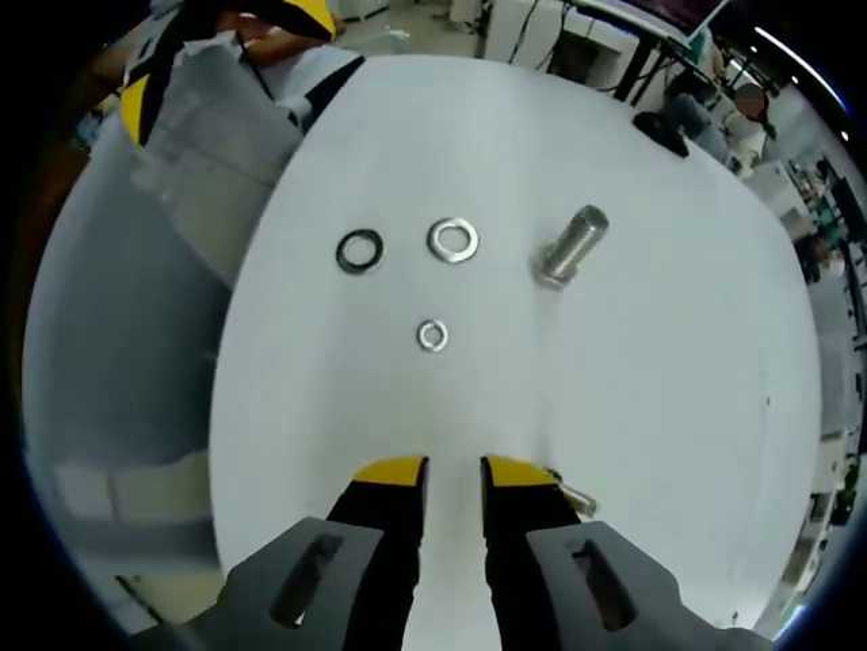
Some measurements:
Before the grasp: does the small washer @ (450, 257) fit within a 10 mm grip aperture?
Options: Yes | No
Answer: No
